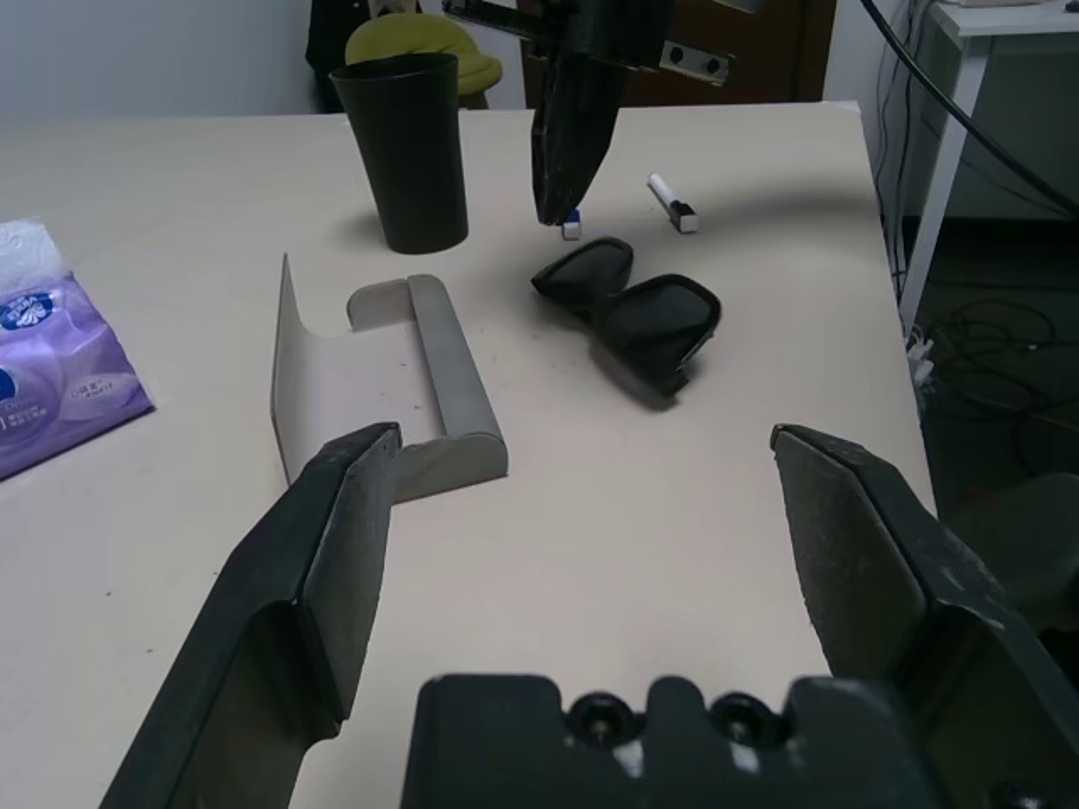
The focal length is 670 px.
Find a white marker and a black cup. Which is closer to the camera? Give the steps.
White marker: pixel (683, 218), depth ~ 44.4 cm
Black cup: pixel (398, 100), depth ~ 39.1 cm
Depths: 39.1 < 44.4
Closer: black cup
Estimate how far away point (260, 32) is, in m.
2.087
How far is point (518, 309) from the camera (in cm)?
38.5
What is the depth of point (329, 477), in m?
0.097
